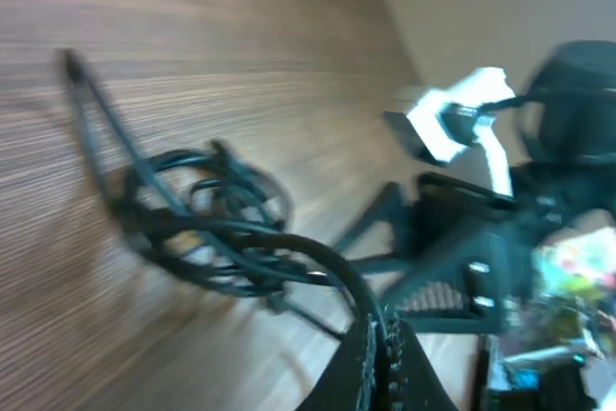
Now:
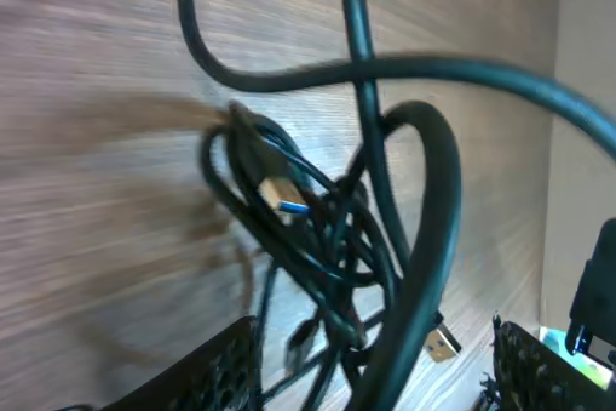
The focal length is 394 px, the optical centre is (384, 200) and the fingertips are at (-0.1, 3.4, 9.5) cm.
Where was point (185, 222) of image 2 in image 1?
[167, 297]
